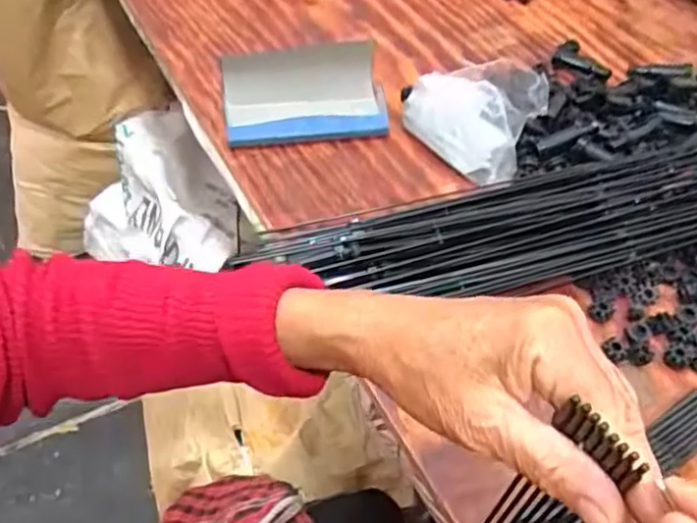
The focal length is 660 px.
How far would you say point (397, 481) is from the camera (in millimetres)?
813

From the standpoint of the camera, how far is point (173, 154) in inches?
41.97

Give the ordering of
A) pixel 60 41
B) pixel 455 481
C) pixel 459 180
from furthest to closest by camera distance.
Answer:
1. pixel 60 41
2. pixel 459 180
3. pixel 455 481

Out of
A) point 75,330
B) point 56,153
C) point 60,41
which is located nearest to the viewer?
point 75,330

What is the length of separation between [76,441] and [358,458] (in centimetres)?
70.4

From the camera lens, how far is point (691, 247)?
56.5 cm

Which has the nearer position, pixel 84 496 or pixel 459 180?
pixel 459 180

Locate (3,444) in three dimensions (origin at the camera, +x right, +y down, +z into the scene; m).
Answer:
(-0.651, 0.345, 1.254)

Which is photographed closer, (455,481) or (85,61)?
(455,481)

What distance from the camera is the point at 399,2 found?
884 millimetres

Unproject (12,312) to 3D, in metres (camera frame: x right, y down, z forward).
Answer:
(-0.160, 0.024, 0.316)

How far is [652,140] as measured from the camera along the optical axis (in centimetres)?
65.1

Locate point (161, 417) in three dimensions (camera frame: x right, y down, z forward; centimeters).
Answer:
(-28.7, 24.0, 101.7)

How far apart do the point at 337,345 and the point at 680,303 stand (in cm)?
38.1

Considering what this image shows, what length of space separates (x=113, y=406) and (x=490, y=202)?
980 mm

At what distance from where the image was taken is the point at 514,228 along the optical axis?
54.3 centimetres

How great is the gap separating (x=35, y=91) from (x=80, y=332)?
1.019m

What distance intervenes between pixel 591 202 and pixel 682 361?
0.146m

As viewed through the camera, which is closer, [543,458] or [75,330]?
[543,458]

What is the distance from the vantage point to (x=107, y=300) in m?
0.330

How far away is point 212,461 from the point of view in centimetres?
91.5

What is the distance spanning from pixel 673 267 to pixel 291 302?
1.314 feet

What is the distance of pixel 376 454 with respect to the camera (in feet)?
2.603
